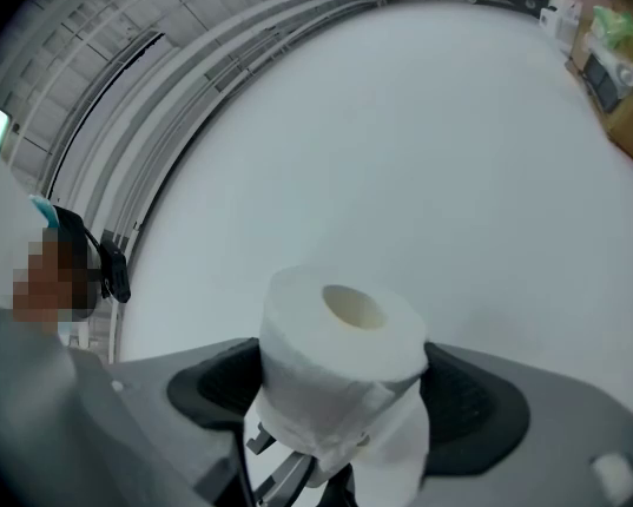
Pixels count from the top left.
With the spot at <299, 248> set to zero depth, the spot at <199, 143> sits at sixty-nine centimetres.
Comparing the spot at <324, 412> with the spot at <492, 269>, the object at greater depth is the spot at <492, 269>.
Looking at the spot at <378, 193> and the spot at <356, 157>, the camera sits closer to the spot at <378, 193>.
